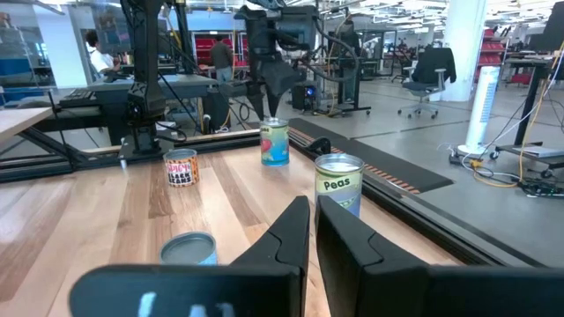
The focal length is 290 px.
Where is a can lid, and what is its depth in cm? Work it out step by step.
Location: (341, 163)
Edge pixels: (315, 163), (363, 163)
Size in the image = 363 - 315 = 48 px
Real size ≈ 6.7 cm
Distance = focal length × real size / size in the image = 290 × 6.7 / 48 = 40.5 cm
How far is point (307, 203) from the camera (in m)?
0.10
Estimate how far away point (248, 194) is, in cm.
53.3
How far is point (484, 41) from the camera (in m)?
4.57
